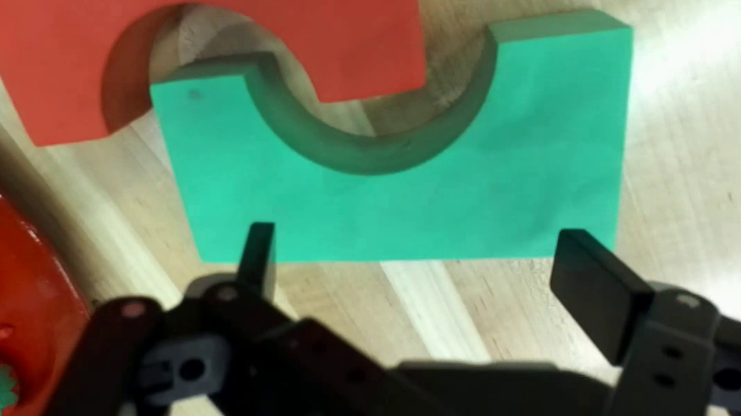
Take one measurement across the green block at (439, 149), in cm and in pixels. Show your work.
Actual size ≈ 15.0 cm
Endpoints: (178, 183), (625, 126)
Size in pixels = sqrt((625 - 178)^2 + (183 - 126)^2) = 451 px
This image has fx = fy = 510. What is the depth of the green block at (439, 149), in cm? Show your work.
Distance from the camera = focal length * actual size / size in pixels = 510 * 15.0 / 451 = 17.0 cm
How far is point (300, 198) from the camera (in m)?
0.184
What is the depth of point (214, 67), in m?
0.184
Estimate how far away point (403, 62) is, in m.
0.156
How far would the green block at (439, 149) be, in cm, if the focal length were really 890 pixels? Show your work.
Distance from the camera = focal length * actual size / size in pixels = 890 * 15.0 / 451 = 29.6 cm
